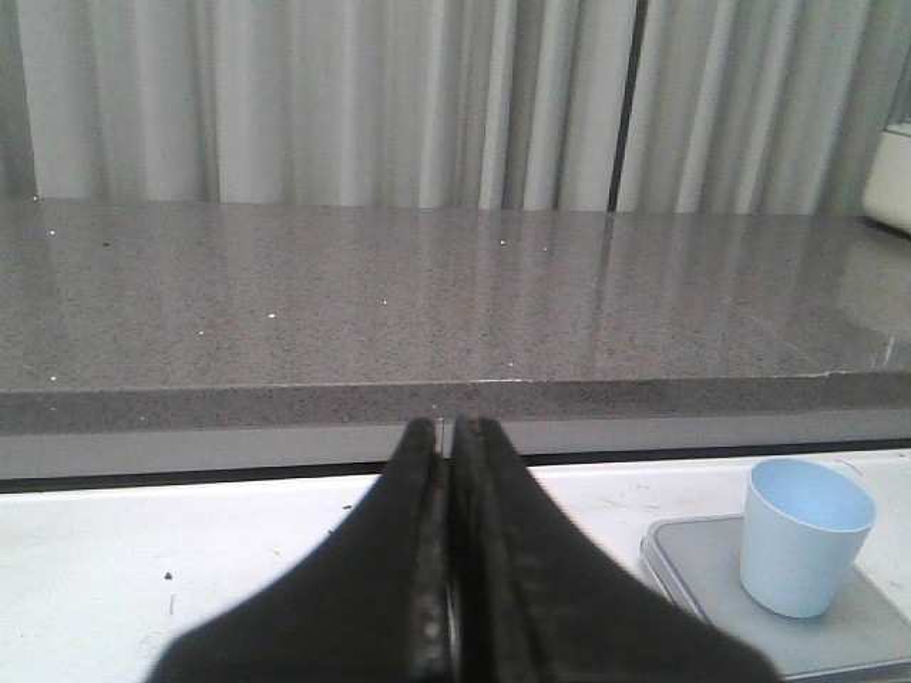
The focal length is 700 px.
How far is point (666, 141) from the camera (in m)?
1.239
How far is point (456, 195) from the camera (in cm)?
123.1
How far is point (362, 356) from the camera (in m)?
0.657
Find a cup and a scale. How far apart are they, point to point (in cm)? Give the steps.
Cup: at (806, 537), depth ≈ 42.9 cm
Scale: at (689, 555), depth ≈ 51.2 cm
Offset across the image ≈ 5.9 cm
Depth offset = 51.2 − 42.9 = 8.3 cm
Distance = √(offset across the image² + depth offset²) = √(5.9² + 8.3²) = 10.2 cm
